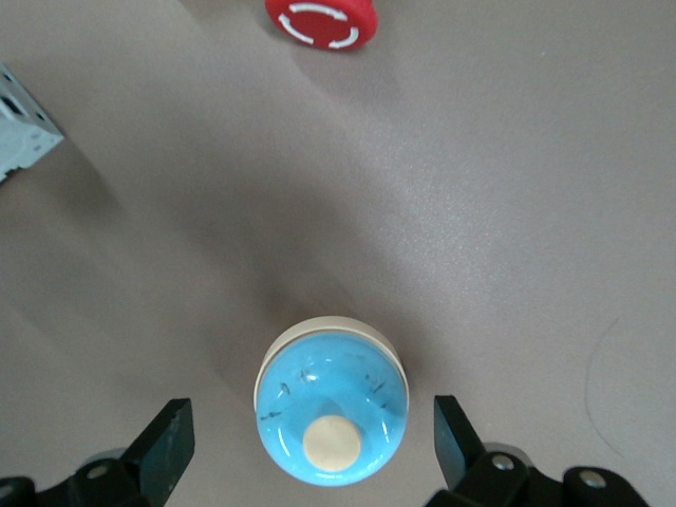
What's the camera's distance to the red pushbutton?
13.9 cm
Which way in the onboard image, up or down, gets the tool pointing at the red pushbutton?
Up
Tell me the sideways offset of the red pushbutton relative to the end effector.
0.5 cm right
